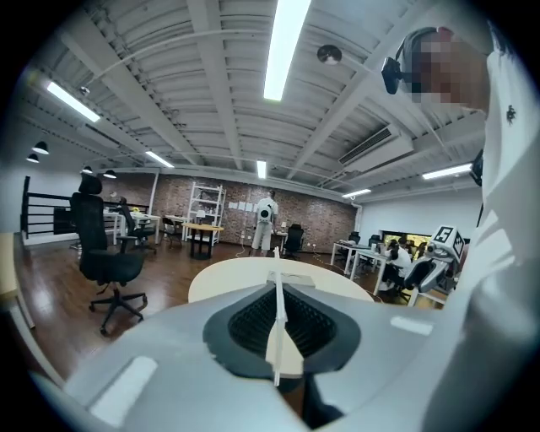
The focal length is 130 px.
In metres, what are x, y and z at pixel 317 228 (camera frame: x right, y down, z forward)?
(1.638, 0.358, 4.550)

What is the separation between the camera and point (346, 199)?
4539mm

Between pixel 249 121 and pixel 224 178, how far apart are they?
8.134ft

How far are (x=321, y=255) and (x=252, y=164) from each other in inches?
156.70

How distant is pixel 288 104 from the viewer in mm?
1558

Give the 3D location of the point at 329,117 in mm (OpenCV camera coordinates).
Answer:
(822, -1481, 1490)

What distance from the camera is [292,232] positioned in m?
3.655

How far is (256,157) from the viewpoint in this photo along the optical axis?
3.499 meters

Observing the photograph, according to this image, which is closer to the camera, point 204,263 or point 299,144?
point 204,263

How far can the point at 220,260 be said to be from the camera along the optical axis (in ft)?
8.524

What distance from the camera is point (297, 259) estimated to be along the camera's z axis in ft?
11.492

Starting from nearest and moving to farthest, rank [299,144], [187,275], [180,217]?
[187,275], [299,144], [180,217]

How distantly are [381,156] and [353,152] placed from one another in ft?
1.766

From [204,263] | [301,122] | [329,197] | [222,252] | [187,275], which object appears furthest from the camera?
[329,197]

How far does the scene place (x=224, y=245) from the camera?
393.6 centimetres

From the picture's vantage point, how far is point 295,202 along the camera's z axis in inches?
176.49

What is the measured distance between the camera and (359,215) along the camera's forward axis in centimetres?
445.9

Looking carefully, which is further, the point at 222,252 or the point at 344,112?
the point at 222,252

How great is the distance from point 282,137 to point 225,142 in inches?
58.10

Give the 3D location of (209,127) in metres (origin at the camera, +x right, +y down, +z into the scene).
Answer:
(-1.404, -2.010, 2.294)

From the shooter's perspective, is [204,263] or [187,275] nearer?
[187,275]

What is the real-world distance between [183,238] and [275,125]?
4.016m

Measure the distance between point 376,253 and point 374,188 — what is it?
8.835ft
